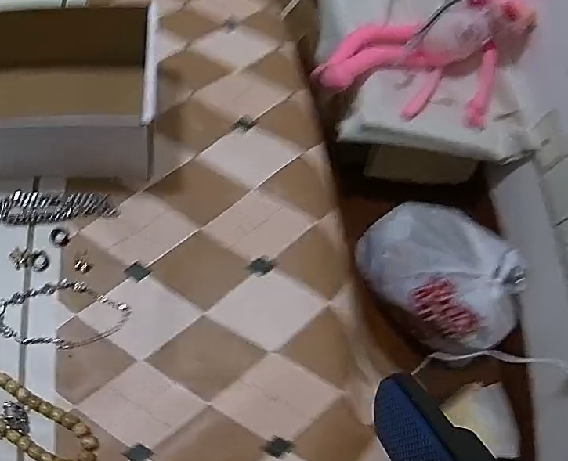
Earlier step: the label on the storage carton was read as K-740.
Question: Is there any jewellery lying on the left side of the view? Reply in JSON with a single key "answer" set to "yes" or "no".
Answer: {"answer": "yes"}

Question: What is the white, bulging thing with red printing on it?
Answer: It is a white plastic bag that has been tied shut.

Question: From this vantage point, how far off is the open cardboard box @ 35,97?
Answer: 34.9 cm

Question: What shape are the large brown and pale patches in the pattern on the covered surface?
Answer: Diamonds

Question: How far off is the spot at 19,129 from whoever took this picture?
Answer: 26.5 cm

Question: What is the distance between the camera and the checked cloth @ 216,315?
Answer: 31.1 cm

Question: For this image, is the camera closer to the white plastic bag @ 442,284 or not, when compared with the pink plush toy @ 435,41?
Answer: yes

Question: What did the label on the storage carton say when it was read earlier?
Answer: The storage carton's label was read as K-740.

